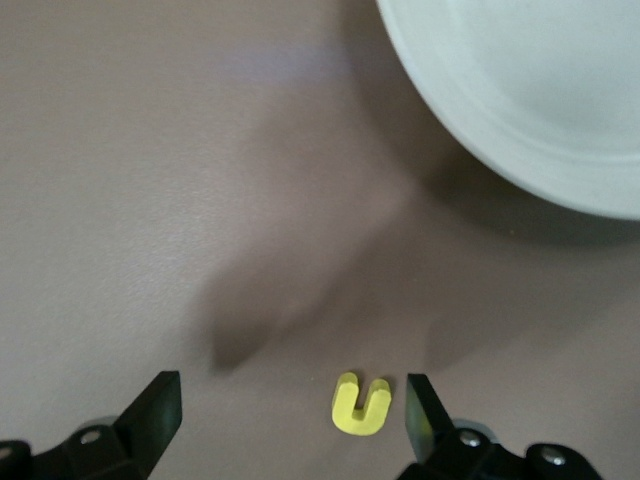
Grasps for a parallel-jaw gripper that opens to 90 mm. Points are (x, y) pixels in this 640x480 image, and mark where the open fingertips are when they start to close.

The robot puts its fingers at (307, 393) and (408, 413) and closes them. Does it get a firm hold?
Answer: Yes

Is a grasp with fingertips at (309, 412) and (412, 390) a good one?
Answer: Yes

